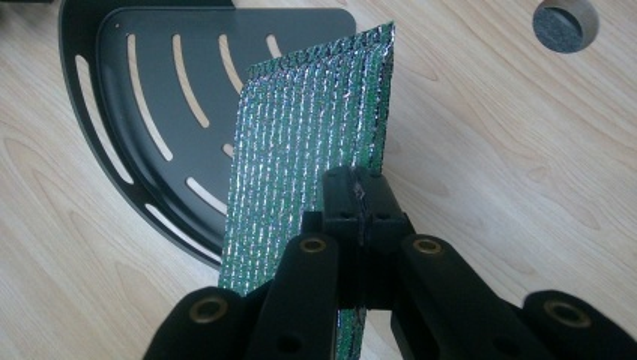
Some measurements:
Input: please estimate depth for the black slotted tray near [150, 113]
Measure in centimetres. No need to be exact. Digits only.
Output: 27
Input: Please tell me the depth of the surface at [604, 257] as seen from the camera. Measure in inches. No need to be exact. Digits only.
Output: 9
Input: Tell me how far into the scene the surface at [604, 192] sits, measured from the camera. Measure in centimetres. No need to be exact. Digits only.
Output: 24
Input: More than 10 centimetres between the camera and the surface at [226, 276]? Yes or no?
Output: Yes
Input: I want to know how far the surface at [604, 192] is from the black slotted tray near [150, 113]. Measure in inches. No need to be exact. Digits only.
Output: 14
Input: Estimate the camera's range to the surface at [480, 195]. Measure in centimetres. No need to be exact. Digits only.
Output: 25
